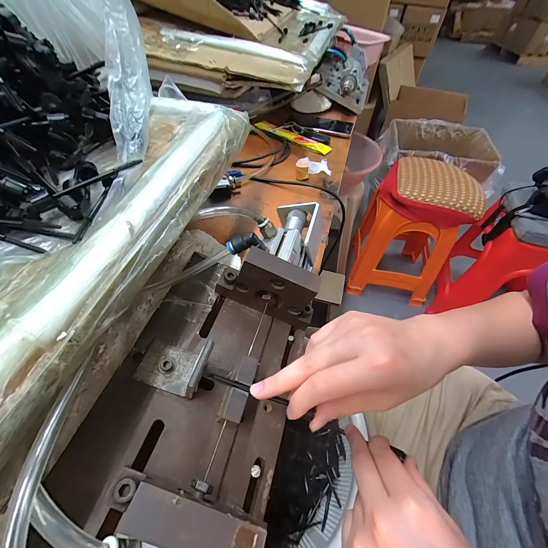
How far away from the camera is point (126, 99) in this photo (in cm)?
25.4

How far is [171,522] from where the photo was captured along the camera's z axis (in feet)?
0.431

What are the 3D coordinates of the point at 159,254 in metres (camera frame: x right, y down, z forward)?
(-0.087, -0.015, 0.205)

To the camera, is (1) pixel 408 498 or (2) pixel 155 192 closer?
(1) pixel 408 498

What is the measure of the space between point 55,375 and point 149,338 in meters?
0.094

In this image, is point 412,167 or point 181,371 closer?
point 181,371

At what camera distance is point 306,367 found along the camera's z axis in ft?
0.626

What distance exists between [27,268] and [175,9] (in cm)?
75.0

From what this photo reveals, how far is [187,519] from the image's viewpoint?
0.134 metres

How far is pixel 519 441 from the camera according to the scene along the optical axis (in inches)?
9.91

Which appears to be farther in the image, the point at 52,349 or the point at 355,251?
the point at 355,251

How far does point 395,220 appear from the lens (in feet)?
3.148

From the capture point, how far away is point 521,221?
2.653 ft

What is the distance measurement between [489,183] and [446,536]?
4.936 ft

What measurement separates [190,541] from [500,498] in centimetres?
26.7

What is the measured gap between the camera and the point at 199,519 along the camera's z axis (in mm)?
135

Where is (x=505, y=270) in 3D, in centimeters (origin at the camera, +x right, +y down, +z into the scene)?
(77.2, -1.1, 90.0)

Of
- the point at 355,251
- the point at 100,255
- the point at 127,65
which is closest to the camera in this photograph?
the point at 100,255

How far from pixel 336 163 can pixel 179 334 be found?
18.62 inches

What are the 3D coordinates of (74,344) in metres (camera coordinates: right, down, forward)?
(-0.112, 0.040, 0.151)

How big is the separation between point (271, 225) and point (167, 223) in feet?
0.331

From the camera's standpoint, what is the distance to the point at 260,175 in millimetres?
526

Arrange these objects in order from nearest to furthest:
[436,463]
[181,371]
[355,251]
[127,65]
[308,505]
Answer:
[181,371] → [127,65] → [436,463] → [308,505] → [355,251]
